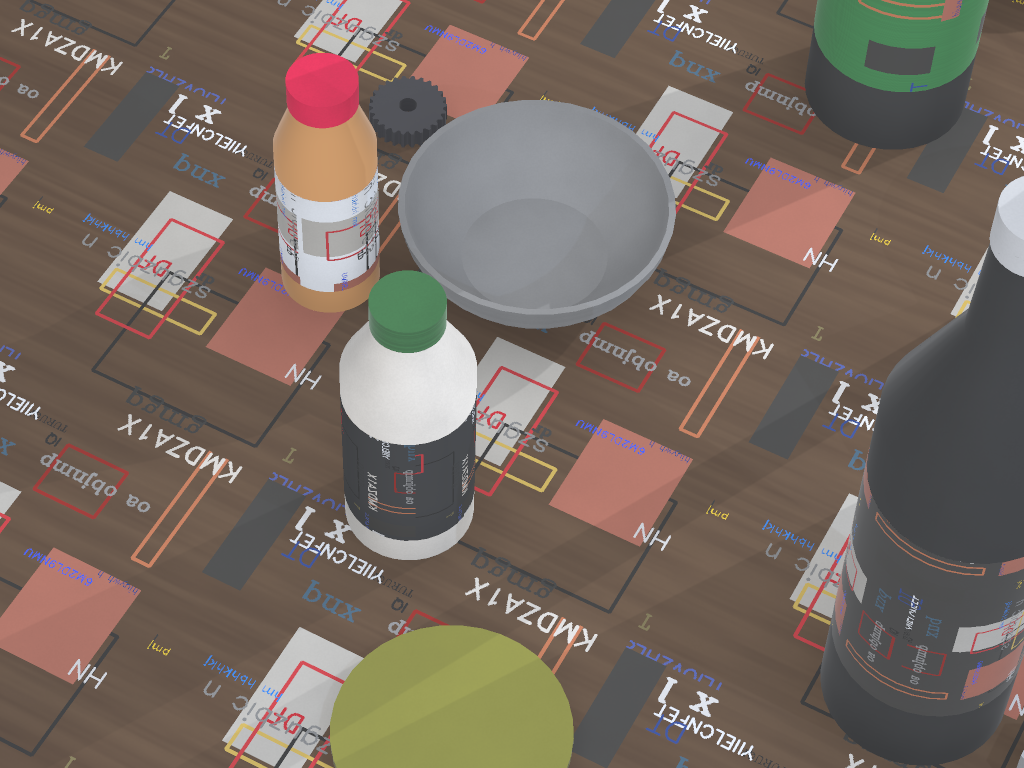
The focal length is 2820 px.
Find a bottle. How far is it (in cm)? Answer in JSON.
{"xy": [326, 187], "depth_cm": 117.8}
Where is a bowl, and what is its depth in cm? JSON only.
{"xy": [536, 212], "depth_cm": 127.9}
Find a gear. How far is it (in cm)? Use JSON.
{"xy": [401, 101], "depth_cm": 131.1}
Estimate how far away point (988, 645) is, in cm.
105.0
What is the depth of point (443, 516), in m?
1.153
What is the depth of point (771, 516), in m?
1.190
